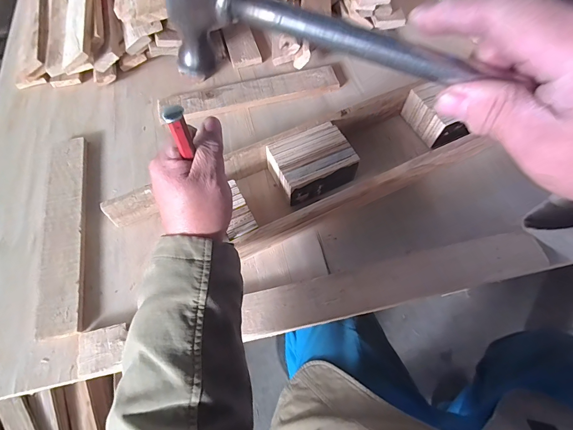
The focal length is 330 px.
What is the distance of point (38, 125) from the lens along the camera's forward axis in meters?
0.62

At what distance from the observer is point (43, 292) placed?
1.523 ft

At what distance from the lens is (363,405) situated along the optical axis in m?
0.46

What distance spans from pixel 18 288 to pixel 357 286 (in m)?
0.50

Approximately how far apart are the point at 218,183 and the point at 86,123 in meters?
0.51

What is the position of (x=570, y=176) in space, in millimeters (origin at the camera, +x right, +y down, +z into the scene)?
(133, -18, 168)

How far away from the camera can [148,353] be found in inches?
10.28

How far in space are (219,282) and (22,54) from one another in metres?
0.75

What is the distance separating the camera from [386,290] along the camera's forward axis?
0.49 metres

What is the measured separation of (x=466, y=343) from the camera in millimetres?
1064

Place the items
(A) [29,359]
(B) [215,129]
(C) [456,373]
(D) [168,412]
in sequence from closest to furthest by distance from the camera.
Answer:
(D) [168,412] < (B) [215,129] < (A) [29,359] < (C) [456,373]

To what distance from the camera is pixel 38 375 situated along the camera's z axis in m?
0.42

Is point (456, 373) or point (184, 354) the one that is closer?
point (184, 354)

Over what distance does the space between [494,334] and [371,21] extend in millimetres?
956

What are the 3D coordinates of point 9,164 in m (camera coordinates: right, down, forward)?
(-0.518, -0.094, 0.578)

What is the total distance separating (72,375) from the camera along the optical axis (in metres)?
0.42

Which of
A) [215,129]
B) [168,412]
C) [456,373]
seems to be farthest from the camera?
[456,373]

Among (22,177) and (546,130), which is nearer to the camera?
(546,130)

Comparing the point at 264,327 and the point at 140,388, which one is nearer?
the point at 140,388

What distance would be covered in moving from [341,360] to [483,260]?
10.16 inches

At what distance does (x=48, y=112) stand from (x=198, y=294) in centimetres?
61.8

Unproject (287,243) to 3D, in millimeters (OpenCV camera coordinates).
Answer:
(0, 43, 518)

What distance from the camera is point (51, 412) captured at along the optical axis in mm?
793
